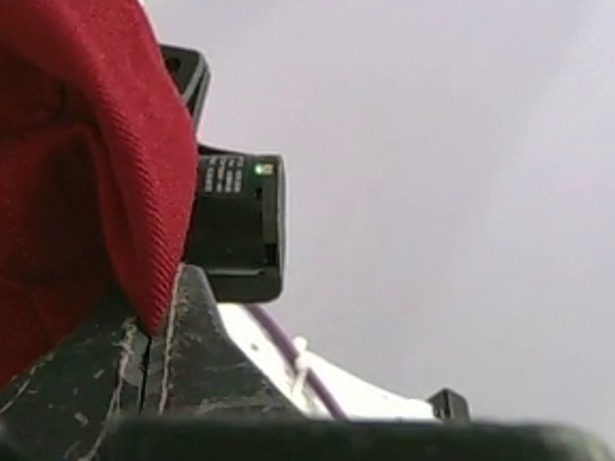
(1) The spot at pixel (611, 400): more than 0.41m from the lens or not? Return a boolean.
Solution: true
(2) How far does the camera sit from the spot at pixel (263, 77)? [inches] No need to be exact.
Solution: Around 36in.
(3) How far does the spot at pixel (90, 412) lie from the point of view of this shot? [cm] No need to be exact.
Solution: Maybe 8cm.
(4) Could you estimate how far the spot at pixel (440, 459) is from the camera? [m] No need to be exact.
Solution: That's 0.03m.
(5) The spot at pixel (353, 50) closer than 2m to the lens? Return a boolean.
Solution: true
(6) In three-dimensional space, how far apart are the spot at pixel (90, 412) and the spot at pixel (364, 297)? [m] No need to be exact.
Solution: They're about 0.84m apart.
